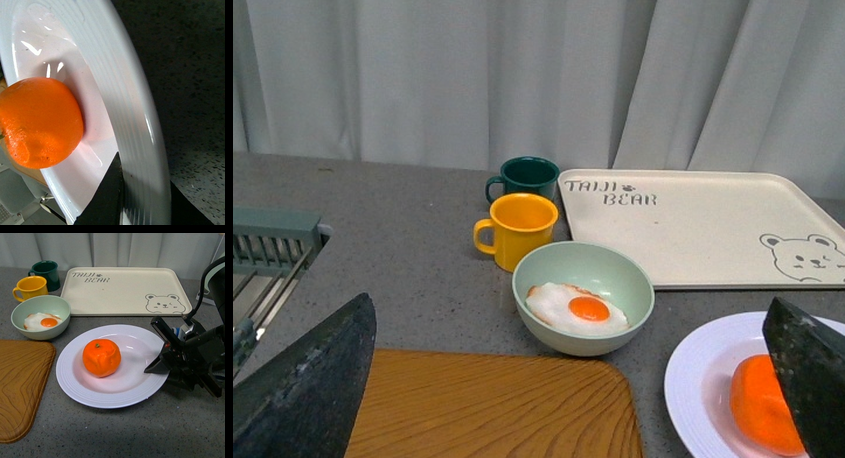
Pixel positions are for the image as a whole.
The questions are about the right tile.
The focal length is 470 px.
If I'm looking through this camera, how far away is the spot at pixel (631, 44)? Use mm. Somewhere near 657 millimetres.
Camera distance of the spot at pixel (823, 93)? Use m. Close to 0.680 metres.
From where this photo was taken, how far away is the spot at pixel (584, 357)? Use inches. 17.7 inches or so.
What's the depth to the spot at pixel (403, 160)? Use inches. The camera is 29.9 inches from the spot at pixel (403, 160).
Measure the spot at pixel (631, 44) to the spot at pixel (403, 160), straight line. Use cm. It's about 39.5 centimetres.
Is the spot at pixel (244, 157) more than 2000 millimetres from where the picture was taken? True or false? False
